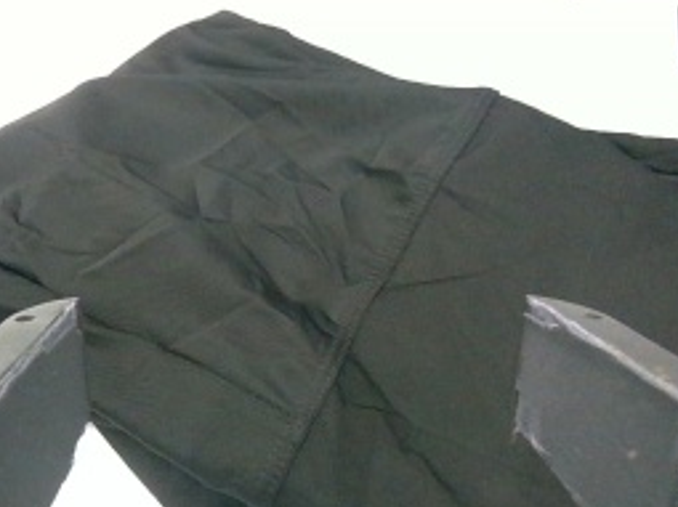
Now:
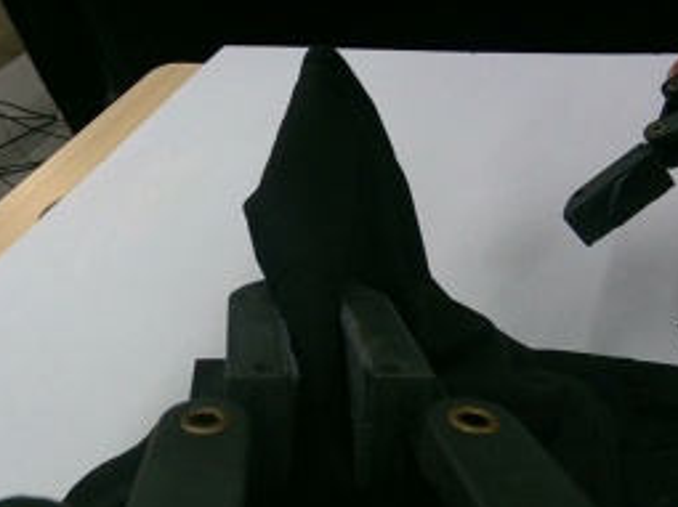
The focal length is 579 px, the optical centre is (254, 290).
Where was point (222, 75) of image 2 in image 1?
out of view
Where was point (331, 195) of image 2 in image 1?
moved
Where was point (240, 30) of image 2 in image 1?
out of view
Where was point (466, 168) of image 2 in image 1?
out of view
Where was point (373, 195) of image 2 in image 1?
moved
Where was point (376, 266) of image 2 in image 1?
moved
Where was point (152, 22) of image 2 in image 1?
out of view
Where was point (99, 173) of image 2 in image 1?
out of view
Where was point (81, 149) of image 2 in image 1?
out of view
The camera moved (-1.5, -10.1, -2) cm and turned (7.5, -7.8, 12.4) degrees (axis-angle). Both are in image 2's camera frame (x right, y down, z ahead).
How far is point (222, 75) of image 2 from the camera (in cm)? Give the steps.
Match in image 1: out of view, so can't triangulate
Estimated depth: about 55.0 cm
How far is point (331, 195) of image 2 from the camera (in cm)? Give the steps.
Match in image 1: it moved, so can't triangulate
Estimated depth: about 12.8 cm
